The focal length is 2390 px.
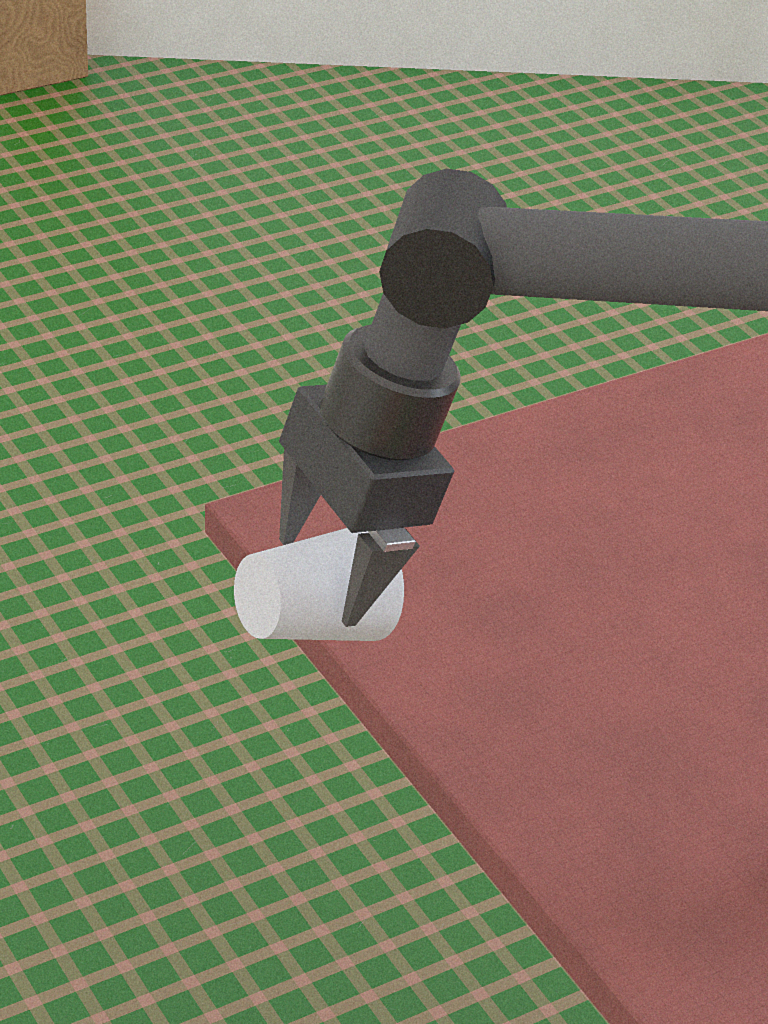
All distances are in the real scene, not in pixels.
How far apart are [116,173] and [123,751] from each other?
140.8 cm

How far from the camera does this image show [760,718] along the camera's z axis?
1.587 meters

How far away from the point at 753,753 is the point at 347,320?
217.1 centimetres

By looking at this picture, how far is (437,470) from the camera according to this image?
51.51 inches

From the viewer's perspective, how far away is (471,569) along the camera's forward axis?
1699 millimetres

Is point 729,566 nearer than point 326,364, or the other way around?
point 729,566

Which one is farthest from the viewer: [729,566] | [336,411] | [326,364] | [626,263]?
[326,364]

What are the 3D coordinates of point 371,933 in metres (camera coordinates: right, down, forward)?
(-0.014, 0.470, 2.662)

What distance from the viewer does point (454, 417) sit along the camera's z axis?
3.468 m

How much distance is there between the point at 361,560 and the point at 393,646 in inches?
12.31

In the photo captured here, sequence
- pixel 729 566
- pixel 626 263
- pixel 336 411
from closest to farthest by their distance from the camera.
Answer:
pixel 626 263 → pixel 336 411 → pixel 729 566

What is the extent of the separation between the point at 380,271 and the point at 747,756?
489 mm

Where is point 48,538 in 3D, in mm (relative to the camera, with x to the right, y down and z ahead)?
(-450, 36, 3199)

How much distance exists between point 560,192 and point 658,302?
2.814m

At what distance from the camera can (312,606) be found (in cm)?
135.6

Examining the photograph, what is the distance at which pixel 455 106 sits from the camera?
4.233 m

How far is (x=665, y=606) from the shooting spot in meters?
1.676

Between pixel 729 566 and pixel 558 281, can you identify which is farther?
pixel 729 566

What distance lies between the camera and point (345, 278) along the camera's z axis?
3.758 metres

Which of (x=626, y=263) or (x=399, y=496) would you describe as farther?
(x=399, y=496)

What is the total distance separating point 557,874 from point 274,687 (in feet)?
5.044

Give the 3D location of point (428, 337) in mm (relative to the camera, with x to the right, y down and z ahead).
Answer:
(24, -93, 1266)

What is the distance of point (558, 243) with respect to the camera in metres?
1.224
